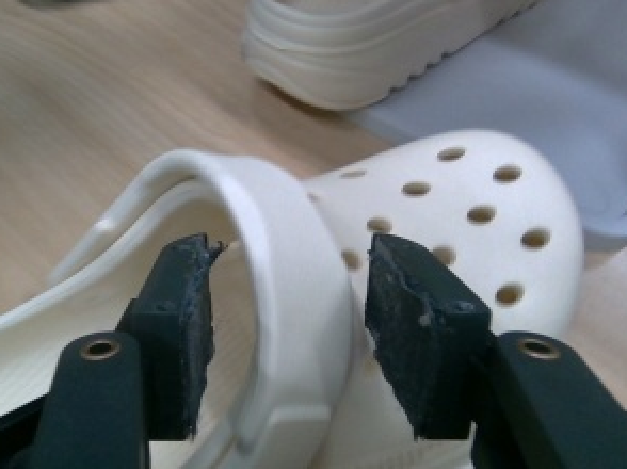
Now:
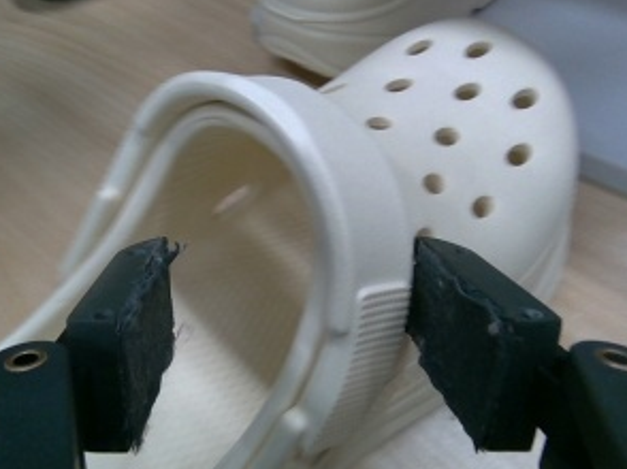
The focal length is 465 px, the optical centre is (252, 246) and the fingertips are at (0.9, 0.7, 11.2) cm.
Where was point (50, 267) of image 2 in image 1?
[28, 255]
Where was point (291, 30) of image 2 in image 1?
[275, 57]
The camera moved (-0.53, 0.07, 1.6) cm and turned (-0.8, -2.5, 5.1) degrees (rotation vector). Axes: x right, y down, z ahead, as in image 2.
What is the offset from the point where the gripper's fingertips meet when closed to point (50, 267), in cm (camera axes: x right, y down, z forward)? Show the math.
Match in image 1: (28, 255)
Lens distortion: small
With the camera's turn undone = (28, 255) rotated by (0.8, 2.5, -5.1) degrees = (54, 267)
Disparity in x = 54 - 50 = 4 px, too small to triangulate
Estimated depth ≈ 21.2 cm
Right of the camera = (x - centre x) · depth / focal length = (50 - 252) · 21.2 / 465 = -9.2 cm
Down from the camera = (y - centre y) · depth / focal length = (267 - 246) · 21.2 / 465 = 1.0 cm
From the fingertips = (right, down, depth) - fingertips = (-9.2, 1.0, 21.2) - (0.9, 0.7, 11.2) = (-10.1, 0.3, 10.0) cm
Would closing now pinch that exact spot? no
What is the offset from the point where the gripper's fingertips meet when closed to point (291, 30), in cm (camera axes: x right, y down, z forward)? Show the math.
Match in image 1: (275, 57)
Lens distortion: small
With the camera's turn undone = (275, 57) rotated by (0.8, 2.5, -5.1) degrees = (278, 47)
Disparity in y = 47 - 30 = 17 px
Pixels from centre = 47 - 246 = -199 px
Depth = (focal length · move down - pixels from centre · move ahead) / disparity = (465 · 0.07 - (-199) · 1.6) / 17 = (32.55 - (-318.4)) / 17 = 350.95 / 17 = 20.6 cm
Right of the camera = (x - centre x) · depth / focal length = (291 - 252) · 20.6 / 465 = 1.7 cm
Down from the camera = (y - centre y) · depth / focal length = (30 - 246) · 20.6 / 465 = -9.6 cm
From the fingertips = (right, down, depth) - fingertips = (1.7, -9.6, 20.6) - (0.9, 0.7, 11.2) = (0.8, -10.3, 9.4) cm
Would closing now pinch that exact spot? no
